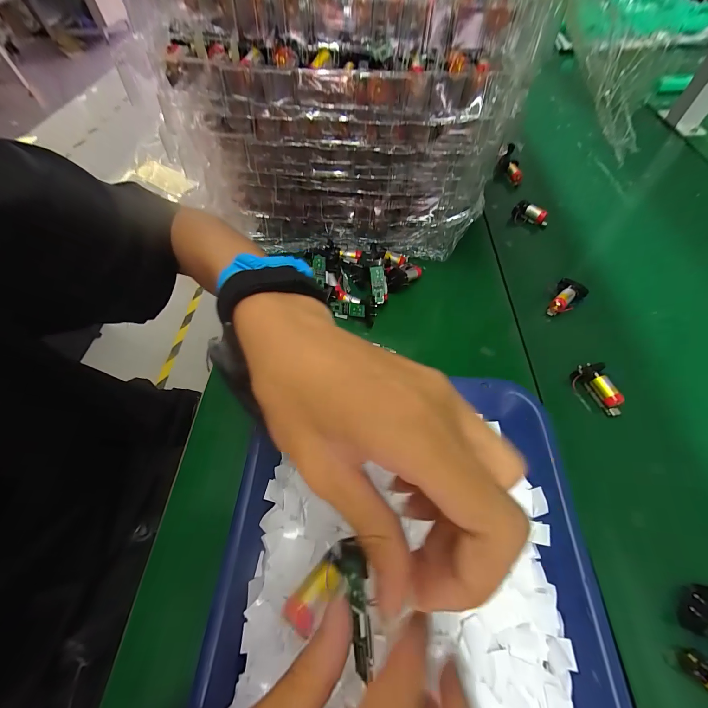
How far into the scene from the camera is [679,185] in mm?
622

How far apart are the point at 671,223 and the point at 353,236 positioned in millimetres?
733

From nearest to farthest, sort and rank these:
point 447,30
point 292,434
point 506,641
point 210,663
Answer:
point 292,434, point 210,663, point 506,641, point 447,30

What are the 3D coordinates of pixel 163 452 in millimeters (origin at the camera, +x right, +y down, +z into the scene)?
(-202, 104, 330)

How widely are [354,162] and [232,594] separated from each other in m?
0.376

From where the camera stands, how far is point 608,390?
30.3cm

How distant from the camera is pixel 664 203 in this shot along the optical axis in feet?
2.118

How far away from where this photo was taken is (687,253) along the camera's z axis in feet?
2.259

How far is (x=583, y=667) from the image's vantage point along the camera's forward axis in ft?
0.632

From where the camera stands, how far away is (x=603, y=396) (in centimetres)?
30.6

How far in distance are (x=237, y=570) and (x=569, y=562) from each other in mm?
231

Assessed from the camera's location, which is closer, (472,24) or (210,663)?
(210,663)

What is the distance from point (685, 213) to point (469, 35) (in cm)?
68.2

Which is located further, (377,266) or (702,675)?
(377,266)

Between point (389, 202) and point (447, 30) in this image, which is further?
point (389, 202)

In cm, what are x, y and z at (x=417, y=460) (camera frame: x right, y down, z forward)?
(1.9, 3.1, 9.2)

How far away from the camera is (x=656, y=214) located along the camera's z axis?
661 mm

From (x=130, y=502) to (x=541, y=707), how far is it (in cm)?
36.2

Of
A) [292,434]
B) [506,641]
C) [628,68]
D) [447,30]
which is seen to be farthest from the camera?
[628,68]

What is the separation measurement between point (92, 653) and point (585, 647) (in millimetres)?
382

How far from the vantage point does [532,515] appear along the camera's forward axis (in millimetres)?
246

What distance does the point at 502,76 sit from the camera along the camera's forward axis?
22.9cm

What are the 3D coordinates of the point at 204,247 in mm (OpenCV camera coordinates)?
(-119, -85, 248)
